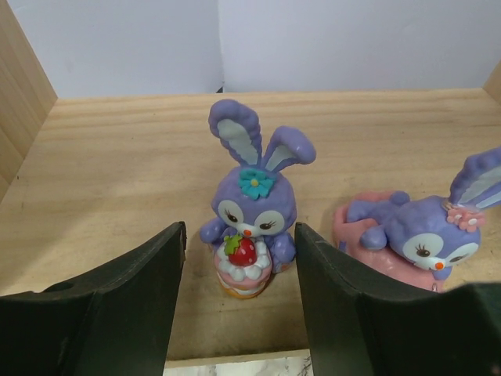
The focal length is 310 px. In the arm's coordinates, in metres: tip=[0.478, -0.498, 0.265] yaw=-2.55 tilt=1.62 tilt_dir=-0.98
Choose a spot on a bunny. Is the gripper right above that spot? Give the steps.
Bunny: pixel (253, 205)
Going straight down, the gripper lands at: (239, 230)
Gap right in the image ≈ 0.006 m
Gap up in the image ≈ -0.008 m (as if seen from straight overhead; perspective puts the point's pixel above the landing spot)
Image right, in the arm's axes = (cos(yaw), sin(yaw)) = (cos(-2.55), sin(-2.55)) = (-0.830, -0.558)
Image up, in the arm's axes = (-sin(yaw), cos(yaw)) = (0.558, -0.830)
Move = gap right * image right + gap up * image up = 0.006 * (-0.830, -0.558) + (-0.008) * (0.558, -0.830) = (-0.009, 0.003) m
Goal = tip + move = (0.478, -0.498) + (-0.009, 0.003) = (0.469, -0.495) m
Distance to move = sqrt((-0.009)^2 + 0.003^2) = 0.009 m
Lined up (within 0.02 m)? 0.009 < 0.02, so yes
